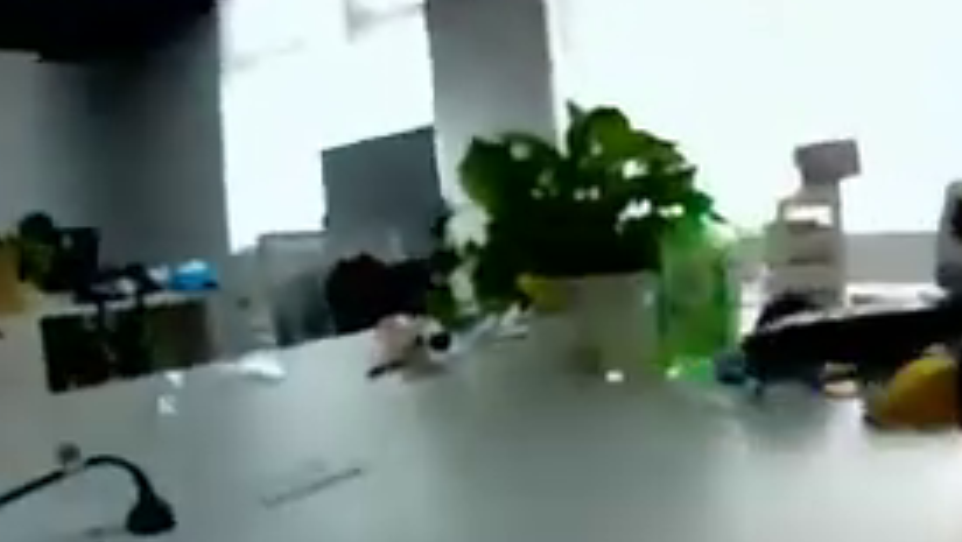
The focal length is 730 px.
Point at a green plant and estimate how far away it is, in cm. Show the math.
Pixel: (582, 208)
Edges: (487, 219), (691, 167)
Size in the image = sqrt((691 - 487)^2 + (219 - 167)^2) = 211 px
Physical size ≈ 29.3 cm
Distance = focal length * physical size / size in the image = 730 * 29.3 / 211 = 101.4 cm
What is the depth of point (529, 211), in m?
0.999
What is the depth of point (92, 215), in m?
4.858
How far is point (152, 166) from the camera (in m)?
4.758
